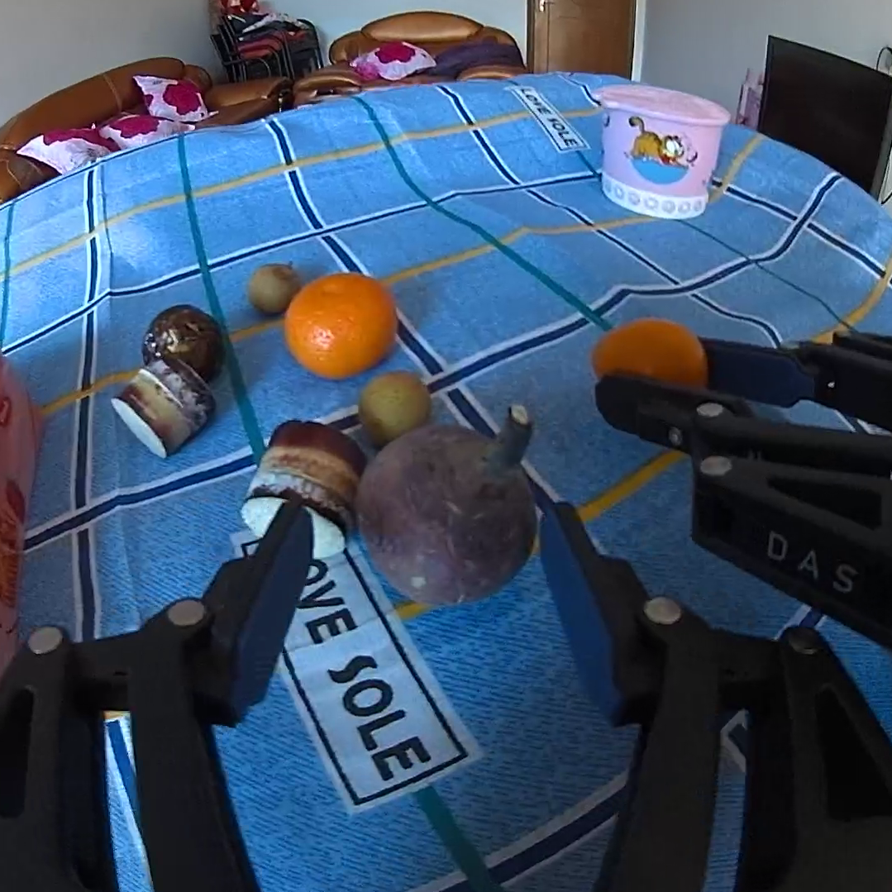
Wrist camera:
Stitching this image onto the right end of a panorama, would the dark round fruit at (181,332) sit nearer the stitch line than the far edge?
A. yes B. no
A
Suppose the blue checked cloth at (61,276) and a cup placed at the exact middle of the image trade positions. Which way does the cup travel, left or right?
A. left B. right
A
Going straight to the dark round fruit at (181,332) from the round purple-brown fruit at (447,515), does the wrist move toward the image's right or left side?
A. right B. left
B
